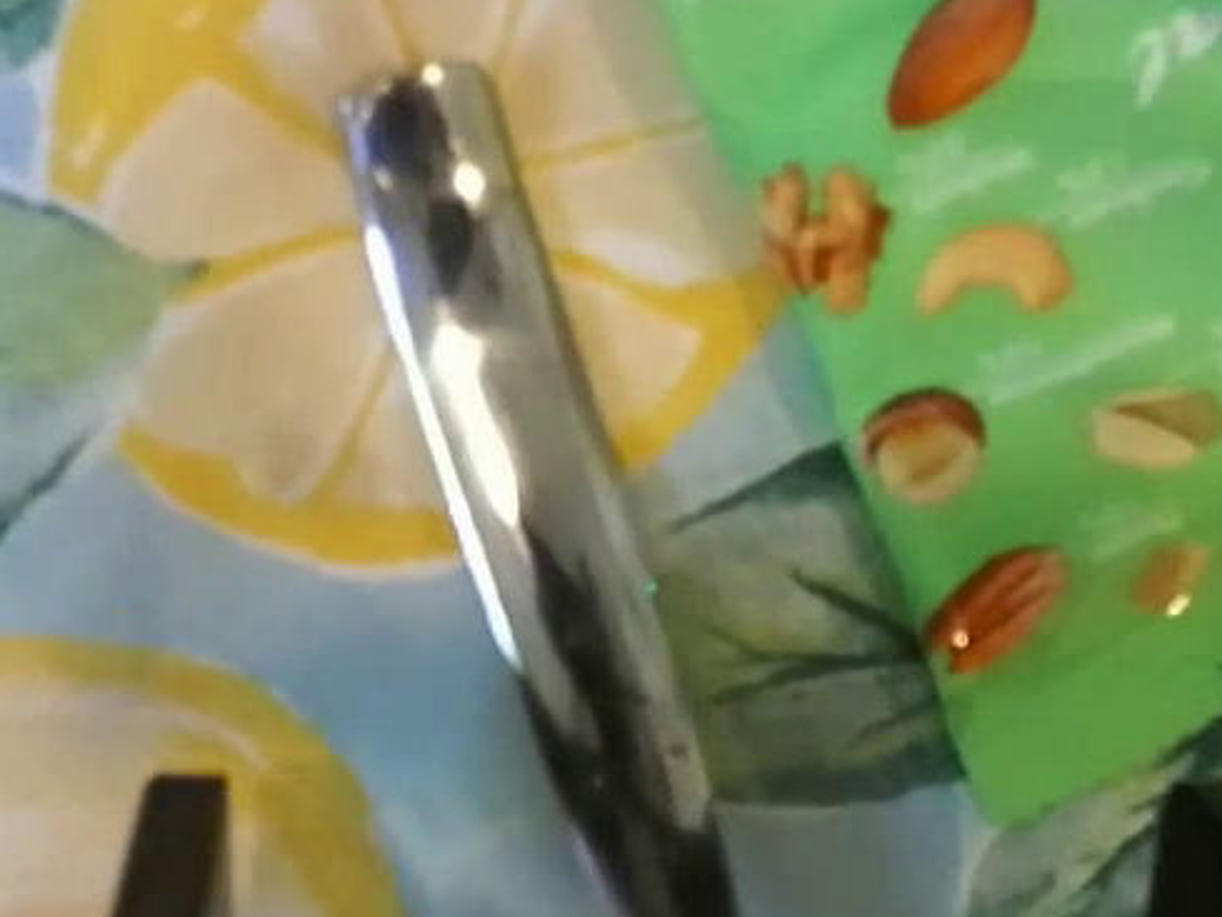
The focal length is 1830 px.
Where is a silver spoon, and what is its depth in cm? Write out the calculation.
Location: (591, 663)
Endpoints: (520, 688), (665, 640)
Size in the image = sqrt((665 - 520)^2 + (688 - 640)^2) = 153 px
Actual size ≈ 1.5 cm
Depth = focal length * actual size / size in the image = 1830 * 1.5 / 153 = 17.9 cm
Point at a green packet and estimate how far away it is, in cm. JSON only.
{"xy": [1153, 311], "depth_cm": 16.5}
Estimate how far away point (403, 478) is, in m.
0.178
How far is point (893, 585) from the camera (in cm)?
18.2
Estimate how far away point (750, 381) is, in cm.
17.7
